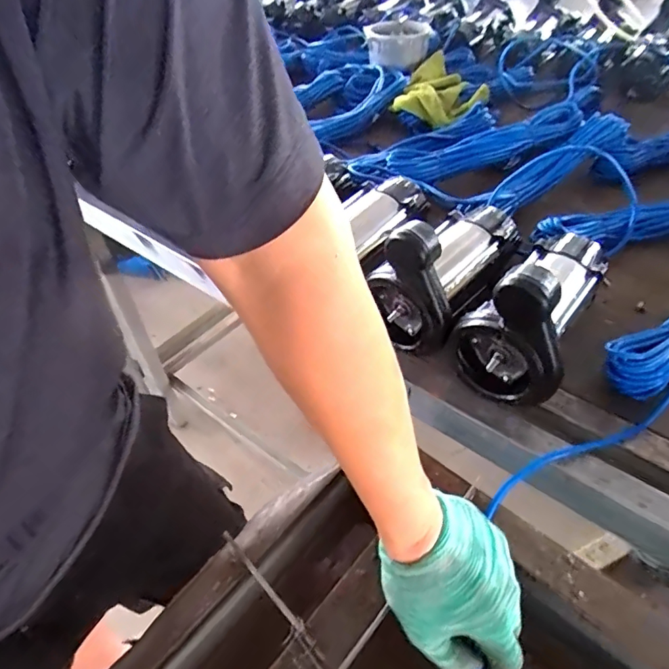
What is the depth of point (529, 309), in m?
0.517
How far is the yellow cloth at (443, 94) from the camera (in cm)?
107.1
